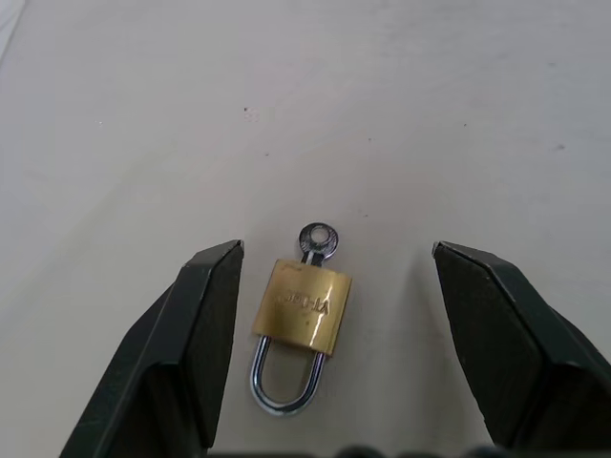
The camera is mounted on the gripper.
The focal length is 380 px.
> Relative to the point at column 478, row 303, how far back does the point at column 277, row 376 sit? Reply in plain English.
Estimated 2.0 cm.
> What's the camera depth reading for the point at column 281, row 140? Reply in plain English.
Around 13.4 cm.
> Say which is nearer to the lens: the key at column 315, row 239 or the point at column 212, row 291. Reply in plain English.
The point at column 212, row 291 is closer.
> From this vantage point, how far off is the brass padlock at column 303, row 307? Reply in plain English.
That's 9.8 cm.
> Compute the depth of the point at column 303, row 411 in camera coordinates. Reply in plain English.
9.5 cm from the camera.
